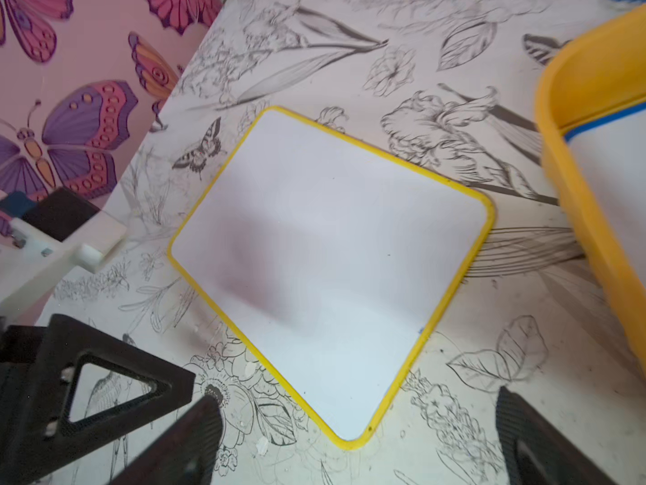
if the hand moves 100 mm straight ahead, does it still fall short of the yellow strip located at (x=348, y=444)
nope
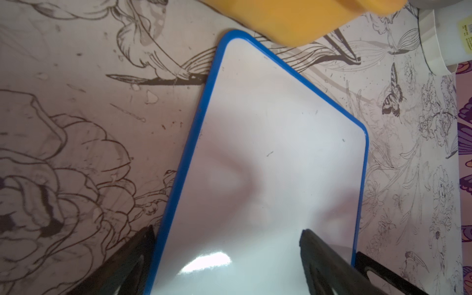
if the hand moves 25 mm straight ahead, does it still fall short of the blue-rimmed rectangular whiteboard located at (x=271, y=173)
yep
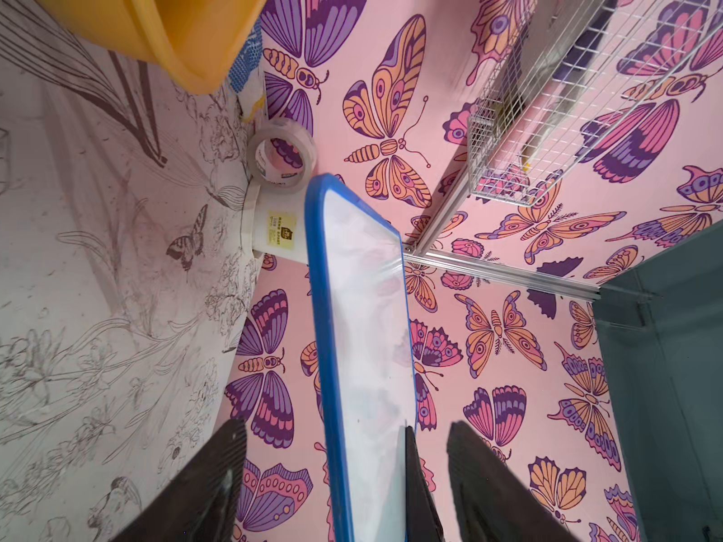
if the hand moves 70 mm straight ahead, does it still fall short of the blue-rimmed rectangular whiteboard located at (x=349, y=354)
nope
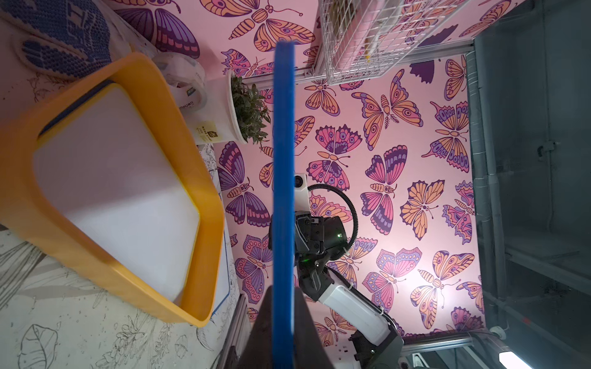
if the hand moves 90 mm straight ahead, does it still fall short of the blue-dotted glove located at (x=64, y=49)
yep
